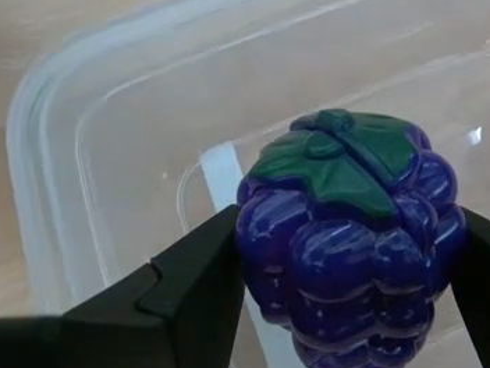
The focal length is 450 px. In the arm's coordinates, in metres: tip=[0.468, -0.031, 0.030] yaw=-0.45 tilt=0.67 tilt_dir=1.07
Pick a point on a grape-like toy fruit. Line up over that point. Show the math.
Grape-like toy fruit: pixel (348, 236)
Going straight down, the gripper lands at: (352, 230)
Gap right in the picture ≈ -0.005 m
Gap up in the picture ≈ -0.006 m
Picture right, in the arm's axes = (cos(yaw), sin(yaw)) = (cos(-0.45), sin(-0.45)) = (0.900, -0.435)
Picture up, in the arm's axes = (-sin(yaw), cos(yaw)) = (0.435, 0.900)
Move = gap right × picture right + gap up × picture up = -0.005 × (0.900, -0.435) + (-0.006) × (0.435, 0.900) = (-0.007, -0.003) m
Goal = tip + move = (0.468, -0.031) + (-0.007, -0.003) = (0.461, -0.034) m
Length of the move = √((-0.007)² + (-0.003)²) = 0.008 m
Lined up before the move (within 0.02 m)? 0.008 < 0.02, so yes
